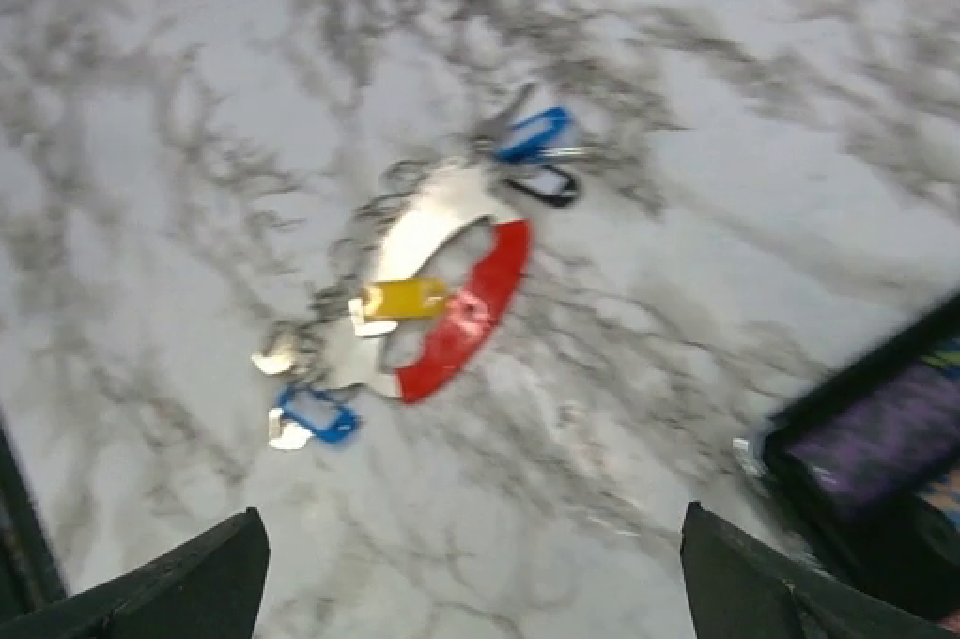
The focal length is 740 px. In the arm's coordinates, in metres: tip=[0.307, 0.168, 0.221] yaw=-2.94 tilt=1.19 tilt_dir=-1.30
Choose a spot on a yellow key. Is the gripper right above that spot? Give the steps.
Yellow key: at (412, 297)
Spot straight below the gripper: (576, 607)
Error right in the image ≈ -0.081 m
Error up in the image ≈ 0.164 m
Image right, in the arm's axes = (cos(yaw), sin(yaw)) = (cos(-2.94), sin(-2.94)) = (-0.980, -0.200)
Image up, in the arm's axes = (-sin(yaw), cos(yaw)) = (0.200, -0.980)
Move = error right × image right + error up × image up = -0.081 × (-0.980, -0.200) + 0.164 × (0.200, -0.980) = (0.112, -0.145) m
Target = tip + move = (0.307, 0.168) + (0.112, -0.145) = (0.419, 0.023) m
Distance to move = √(0.112² + (-0.145)²) = 0.183 m
Lined up (within 0.02 m)? 0.183 ≥ 0.02, so no
